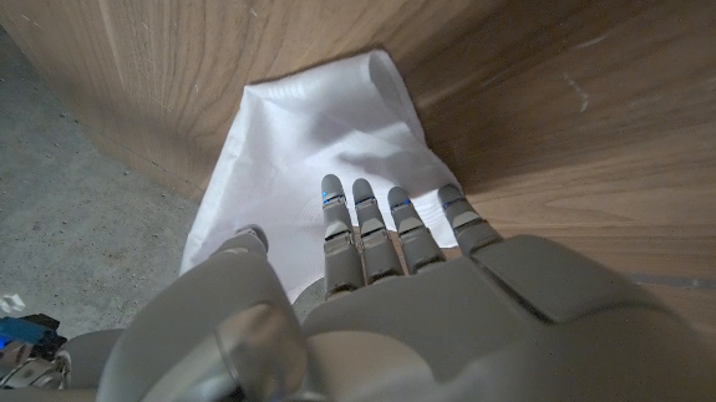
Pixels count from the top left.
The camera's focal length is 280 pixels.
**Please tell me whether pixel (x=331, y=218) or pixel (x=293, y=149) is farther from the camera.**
Pixel (x=293, y=149).

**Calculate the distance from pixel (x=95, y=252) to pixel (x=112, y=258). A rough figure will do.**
0.04 m.

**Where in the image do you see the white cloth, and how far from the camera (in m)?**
(x=311, y=127), 0.15 m

